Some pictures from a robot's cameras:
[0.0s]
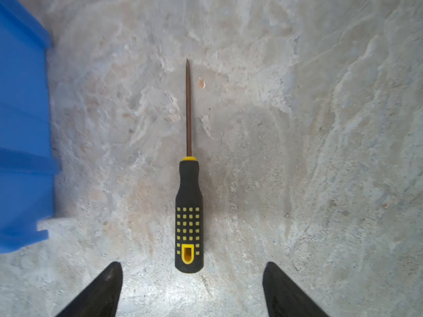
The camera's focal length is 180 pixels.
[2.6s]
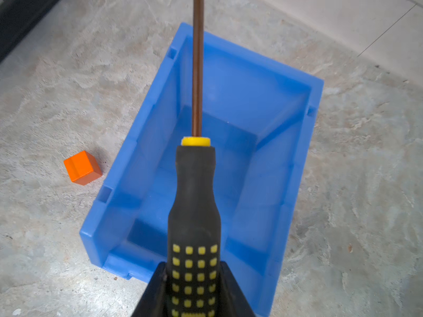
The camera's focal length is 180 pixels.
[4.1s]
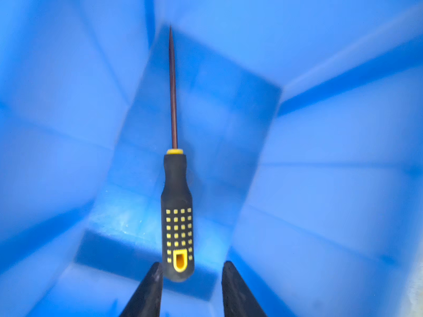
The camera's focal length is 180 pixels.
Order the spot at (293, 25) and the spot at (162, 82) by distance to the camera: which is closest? The spot at (293, 25).
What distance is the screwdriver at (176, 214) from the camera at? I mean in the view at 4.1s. 12.7 cm.
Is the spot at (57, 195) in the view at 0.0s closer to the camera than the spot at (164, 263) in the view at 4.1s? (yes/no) No.
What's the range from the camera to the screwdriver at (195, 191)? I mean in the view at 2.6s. 7.5 cm.
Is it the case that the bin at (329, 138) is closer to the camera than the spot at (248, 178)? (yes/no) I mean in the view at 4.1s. Yes.
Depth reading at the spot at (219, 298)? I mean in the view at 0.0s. 16.4 cm.
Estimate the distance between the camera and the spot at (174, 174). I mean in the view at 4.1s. 13.3 cm.
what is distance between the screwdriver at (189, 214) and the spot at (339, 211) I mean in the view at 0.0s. 13.7 cm.
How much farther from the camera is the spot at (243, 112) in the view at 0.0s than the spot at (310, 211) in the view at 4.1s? 7.8 cm.
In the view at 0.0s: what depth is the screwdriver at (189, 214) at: 14.9 cm.
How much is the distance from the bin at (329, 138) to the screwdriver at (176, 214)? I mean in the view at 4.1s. 10.9 cm.
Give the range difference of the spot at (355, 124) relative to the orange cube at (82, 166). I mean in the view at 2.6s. 11.9 cm.
